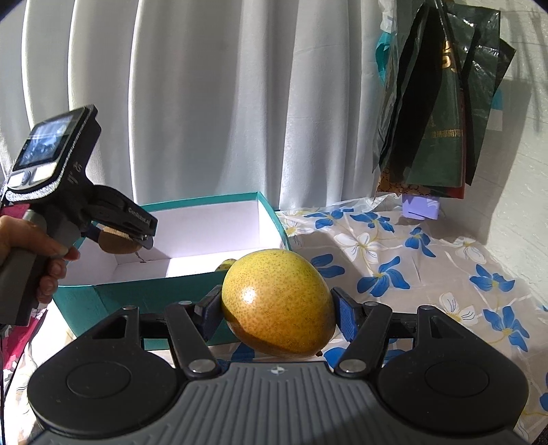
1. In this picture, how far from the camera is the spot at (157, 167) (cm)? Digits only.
49.3
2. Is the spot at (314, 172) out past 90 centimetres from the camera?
Nope
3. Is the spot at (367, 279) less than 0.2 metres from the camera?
Nope
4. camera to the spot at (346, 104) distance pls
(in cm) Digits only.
49.9
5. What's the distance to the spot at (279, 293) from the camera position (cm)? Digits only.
10.6
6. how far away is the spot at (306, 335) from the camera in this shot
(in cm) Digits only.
10.4
